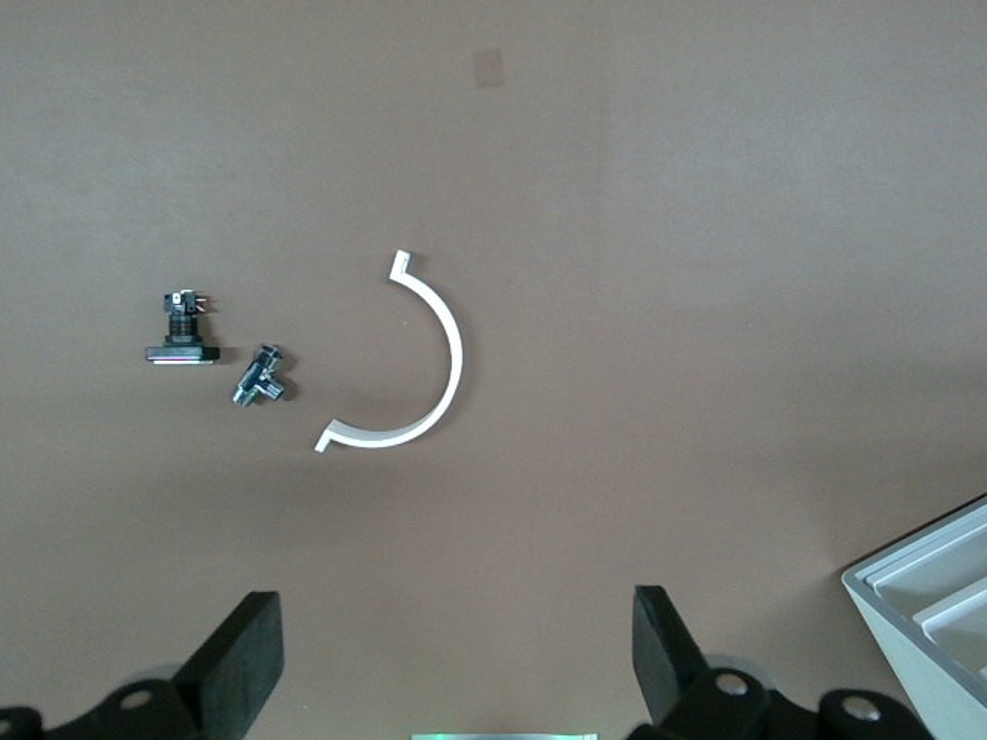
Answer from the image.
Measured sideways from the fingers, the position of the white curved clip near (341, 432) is 133 millimeters left.
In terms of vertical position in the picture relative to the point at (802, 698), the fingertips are further up.
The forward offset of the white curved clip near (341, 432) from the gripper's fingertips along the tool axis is 378 millimeters.
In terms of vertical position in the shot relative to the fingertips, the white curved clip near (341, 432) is further up.
